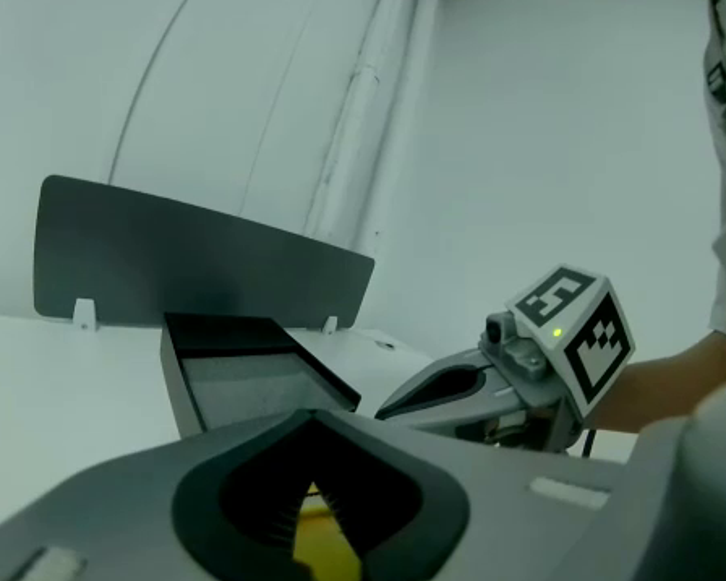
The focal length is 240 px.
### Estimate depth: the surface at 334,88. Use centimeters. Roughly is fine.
approx. 61 centimeters

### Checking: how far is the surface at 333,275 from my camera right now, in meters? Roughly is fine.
approx. 0.66 meters

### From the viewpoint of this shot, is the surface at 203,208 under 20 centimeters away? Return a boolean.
false

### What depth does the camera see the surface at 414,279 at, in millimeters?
approx. 967 millimeters

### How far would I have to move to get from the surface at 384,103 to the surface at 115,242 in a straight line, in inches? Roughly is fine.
approx. 37 inches

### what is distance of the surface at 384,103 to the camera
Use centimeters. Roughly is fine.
approx. 78 centimeters

